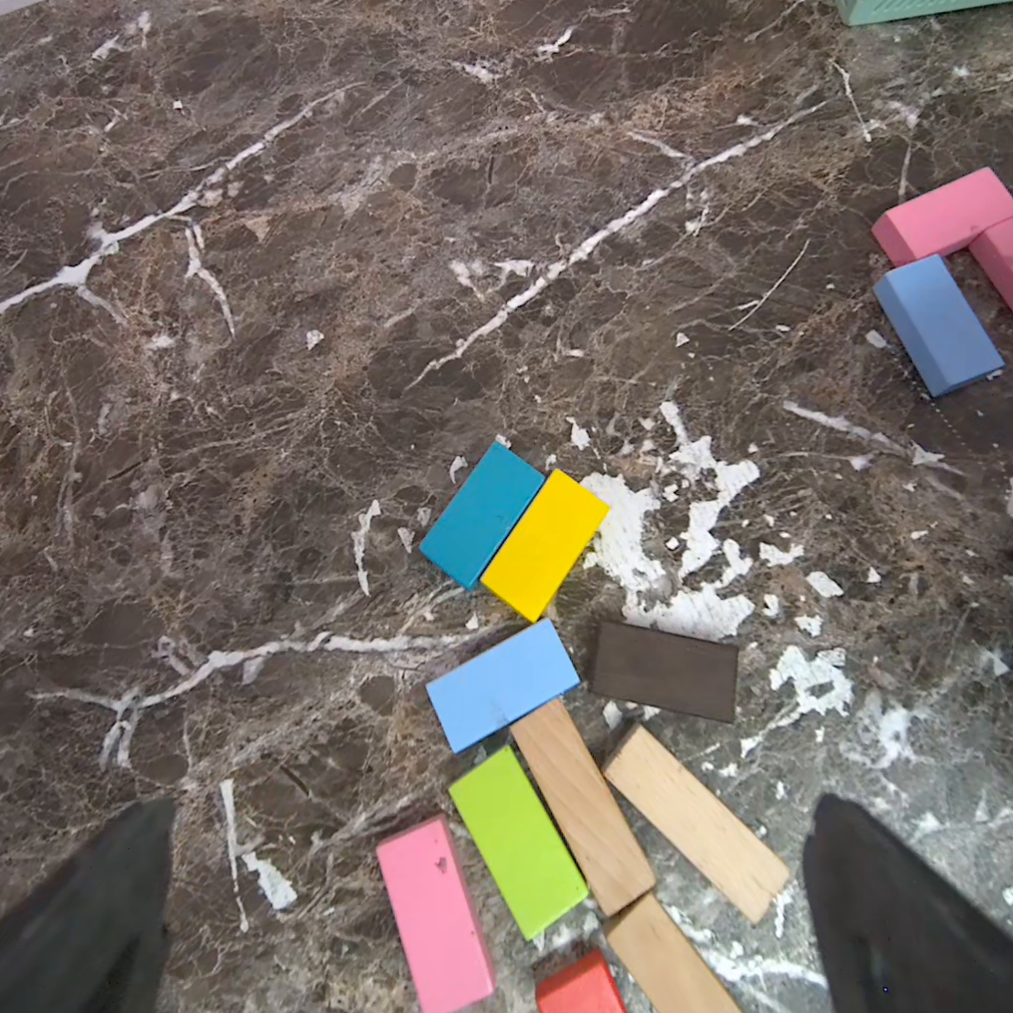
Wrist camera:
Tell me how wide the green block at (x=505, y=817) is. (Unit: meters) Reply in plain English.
The breadth of the green block at (x=505, y=817) is about 0.030 m.

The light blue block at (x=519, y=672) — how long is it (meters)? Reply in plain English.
In the real world, the longest dimension of the light blue block at (x=519, y=672) is about 0.059 m.

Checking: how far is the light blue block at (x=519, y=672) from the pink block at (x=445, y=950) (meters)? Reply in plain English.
The distance of the light blue block at (x=519, y=672) from the pink block at (x=445, y=950) is about 0.101 m.

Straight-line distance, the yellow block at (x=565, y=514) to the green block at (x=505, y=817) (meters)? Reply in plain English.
The 3D distance between the yellow block at (x=565, y=514) and the green block at (x=505, y=817) comes to 0.120 m.

